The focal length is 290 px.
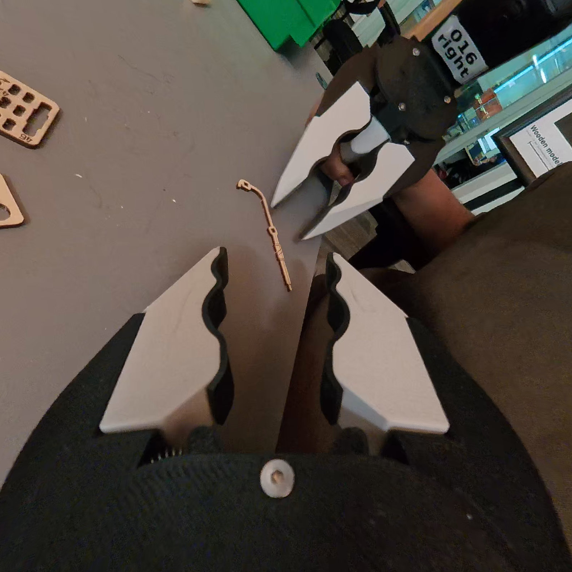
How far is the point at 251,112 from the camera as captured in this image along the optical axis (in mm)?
250

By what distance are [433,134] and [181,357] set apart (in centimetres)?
23.0

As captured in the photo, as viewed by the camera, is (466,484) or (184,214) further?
(184,214)

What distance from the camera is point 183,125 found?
183mm

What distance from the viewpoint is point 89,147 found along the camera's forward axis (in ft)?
0.436

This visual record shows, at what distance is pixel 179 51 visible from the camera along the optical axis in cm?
20.8

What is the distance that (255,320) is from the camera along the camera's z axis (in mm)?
171

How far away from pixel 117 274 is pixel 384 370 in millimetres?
112

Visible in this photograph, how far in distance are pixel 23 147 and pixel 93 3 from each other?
0.122 m

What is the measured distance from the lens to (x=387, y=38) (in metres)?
1.690

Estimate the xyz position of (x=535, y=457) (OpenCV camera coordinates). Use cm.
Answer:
(11.6, 8.0, 13.8)

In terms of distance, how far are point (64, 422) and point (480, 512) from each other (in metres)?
0.082

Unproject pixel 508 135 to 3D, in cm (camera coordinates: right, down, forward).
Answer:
(47.5, -32.3, 62.0)

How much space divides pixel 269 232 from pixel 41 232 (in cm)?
12.9

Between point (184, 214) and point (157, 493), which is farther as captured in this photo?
point (184, 214)

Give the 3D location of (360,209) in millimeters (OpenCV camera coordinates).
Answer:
(52, -54, 203)

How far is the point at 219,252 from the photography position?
0.418 ft

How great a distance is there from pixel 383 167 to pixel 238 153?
10.6 centimetres

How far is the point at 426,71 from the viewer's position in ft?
0.678

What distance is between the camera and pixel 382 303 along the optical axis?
98 mm
